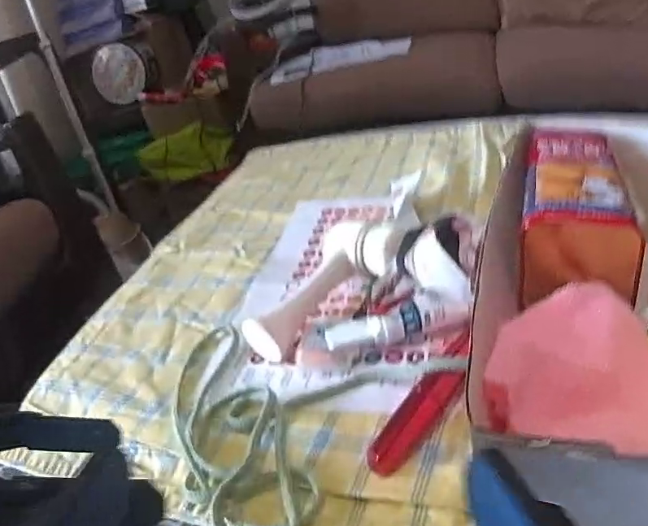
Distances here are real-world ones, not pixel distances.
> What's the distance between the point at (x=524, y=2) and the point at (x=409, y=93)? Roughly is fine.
59cm
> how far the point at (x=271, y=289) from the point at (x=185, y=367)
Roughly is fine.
9cm
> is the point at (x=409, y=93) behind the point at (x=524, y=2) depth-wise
No
